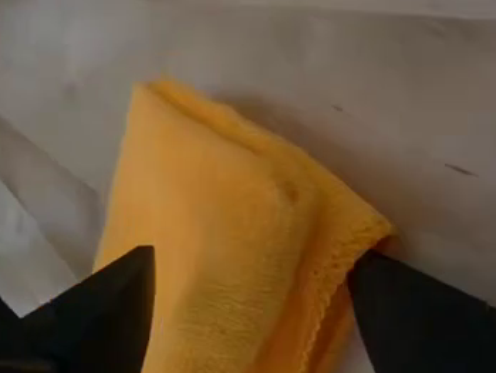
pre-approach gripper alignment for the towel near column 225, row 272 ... Left: 0.9cm, down: 0.5cm
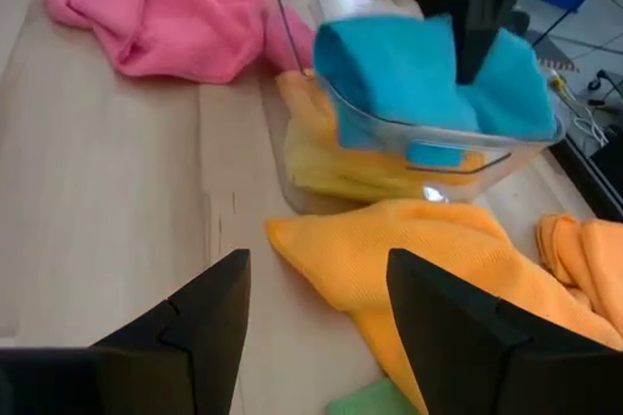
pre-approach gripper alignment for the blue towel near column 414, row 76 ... Right: 6.5cm, up: 3.8cm
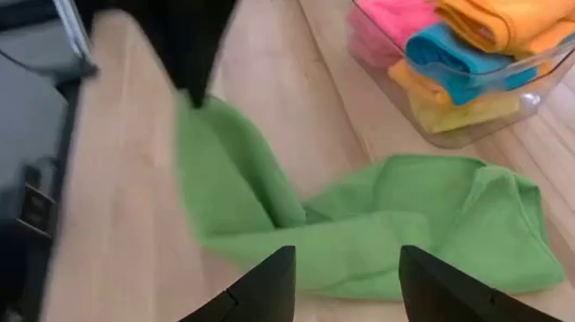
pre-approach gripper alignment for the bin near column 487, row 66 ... Right: 12.9cm, up: 5.5cm
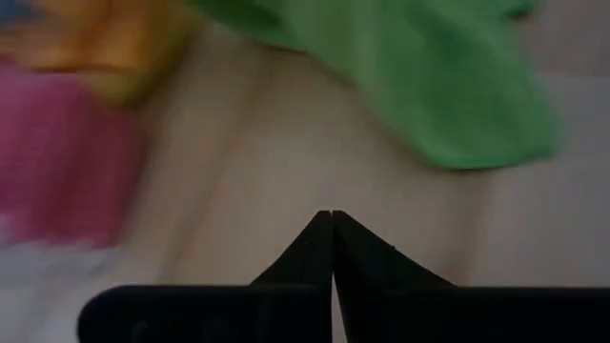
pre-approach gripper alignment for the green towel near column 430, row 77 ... Right: 4.1cm, up: 4.9cm
